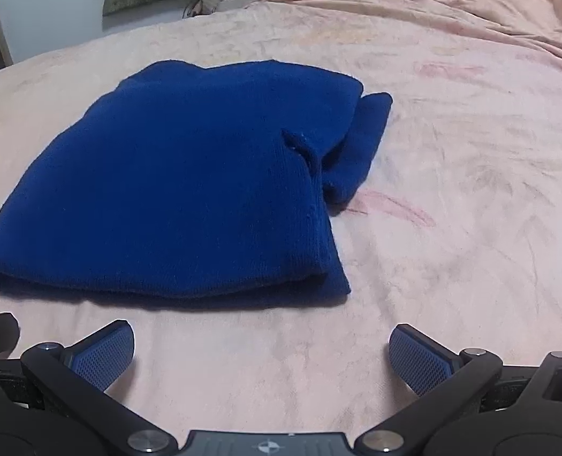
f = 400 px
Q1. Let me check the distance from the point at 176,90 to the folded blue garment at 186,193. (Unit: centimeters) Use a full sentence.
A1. Between the point at 176,90 and the folded blue garment at 186,193, the distance is 12.9 cm.

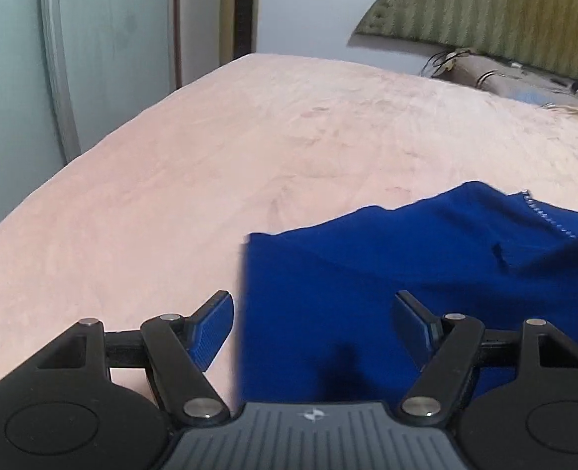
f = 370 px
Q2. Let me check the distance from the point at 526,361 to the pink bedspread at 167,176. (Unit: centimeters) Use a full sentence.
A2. Between the point at 526,361 and the pink bedspread at 167,176, the distance is 32.8 cm.

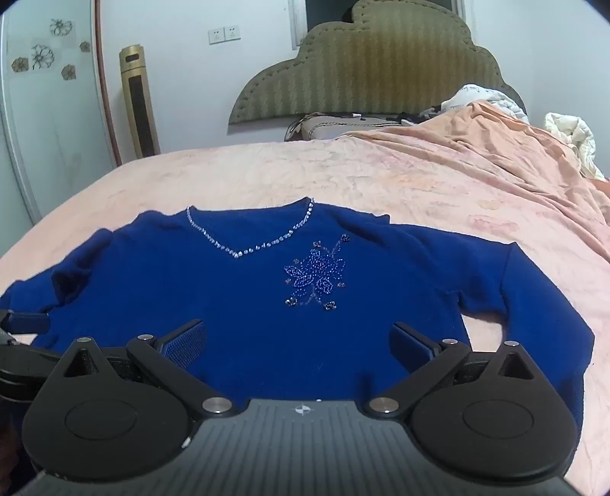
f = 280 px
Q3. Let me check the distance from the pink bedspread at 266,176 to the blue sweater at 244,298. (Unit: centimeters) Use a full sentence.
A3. Between the pink bedspread at 266,176 and the blue sweater at 244,298, the distance is 34.5 cm.

